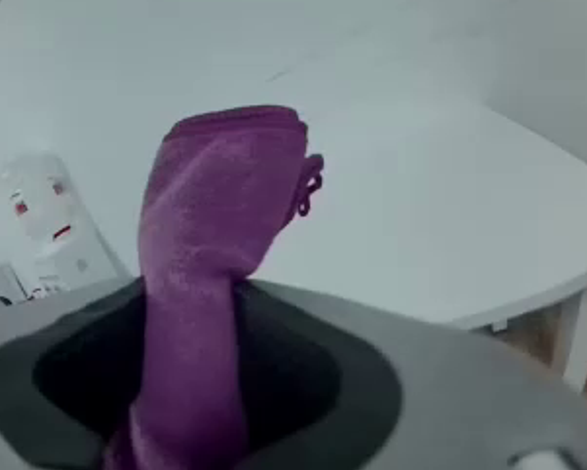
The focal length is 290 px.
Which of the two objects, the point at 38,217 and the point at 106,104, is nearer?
the point at 106,104

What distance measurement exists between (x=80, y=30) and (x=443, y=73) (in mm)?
1297

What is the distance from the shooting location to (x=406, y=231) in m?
0.982

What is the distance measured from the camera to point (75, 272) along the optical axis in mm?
1184

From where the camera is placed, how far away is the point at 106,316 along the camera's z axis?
7.8cm

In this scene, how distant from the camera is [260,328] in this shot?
9.8 cm

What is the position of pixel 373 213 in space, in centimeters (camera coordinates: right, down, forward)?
(24.7, -6.0, 96.6)

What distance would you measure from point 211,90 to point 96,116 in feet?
1.892

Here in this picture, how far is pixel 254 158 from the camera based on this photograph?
0.357ft

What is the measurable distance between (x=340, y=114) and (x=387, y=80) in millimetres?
158

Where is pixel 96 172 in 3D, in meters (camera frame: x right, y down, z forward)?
(-0.889, -0.245, 1.128)

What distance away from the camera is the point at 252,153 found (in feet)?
0.357

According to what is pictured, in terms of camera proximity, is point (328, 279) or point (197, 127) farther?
point (328, 279)

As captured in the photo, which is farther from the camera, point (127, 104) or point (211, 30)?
point (127, 104)

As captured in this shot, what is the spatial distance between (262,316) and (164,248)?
0.040m

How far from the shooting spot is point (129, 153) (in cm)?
103.2

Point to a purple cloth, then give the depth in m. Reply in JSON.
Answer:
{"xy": [207, 268], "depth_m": 0.102}

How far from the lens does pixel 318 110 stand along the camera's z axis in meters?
0.830
